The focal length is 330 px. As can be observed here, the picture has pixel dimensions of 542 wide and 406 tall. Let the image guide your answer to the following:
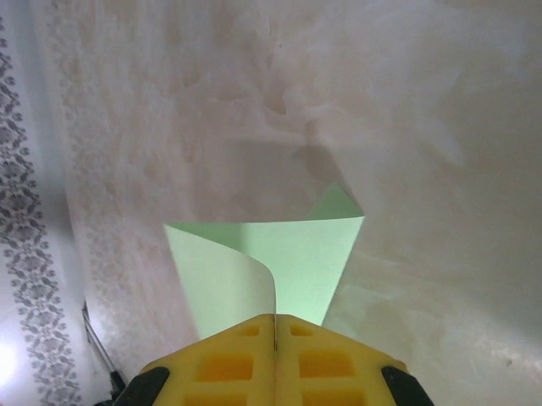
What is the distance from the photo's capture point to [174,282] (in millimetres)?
262

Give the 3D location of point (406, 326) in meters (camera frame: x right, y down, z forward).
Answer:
(0.045, 0.040, 0.111)

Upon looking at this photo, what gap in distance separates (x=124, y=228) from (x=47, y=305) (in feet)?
1.512

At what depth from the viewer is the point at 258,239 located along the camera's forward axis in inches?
4.88

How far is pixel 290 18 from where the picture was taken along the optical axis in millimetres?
123

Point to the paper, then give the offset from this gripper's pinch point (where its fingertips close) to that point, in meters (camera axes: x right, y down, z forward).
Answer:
(296, 254), offset (0.009, -0.017, 0.032)

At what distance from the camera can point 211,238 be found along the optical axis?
128 millimetres

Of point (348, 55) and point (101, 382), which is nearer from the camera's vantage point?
point (348, 55)

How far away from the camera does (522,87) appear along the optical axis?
0.076 m

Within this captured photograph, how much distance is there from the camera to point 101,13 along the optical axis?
0.904 feet

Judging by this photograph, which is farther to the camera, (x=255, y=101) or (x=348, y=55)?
(x=255, y=101)

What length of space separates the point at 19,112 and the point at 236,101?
0.608 m

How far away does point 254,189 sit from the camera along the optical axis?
0.525ft

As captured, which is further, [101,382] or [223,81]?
[101,382]

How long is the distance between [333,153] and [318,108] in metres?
0.018

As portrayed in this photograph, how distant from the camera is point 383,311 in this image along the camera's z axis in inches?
4.59

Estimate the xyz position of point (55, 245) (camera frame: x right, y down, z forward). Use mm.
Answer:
(-422, 77, 645)

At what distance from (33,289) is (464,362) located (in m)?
0.751
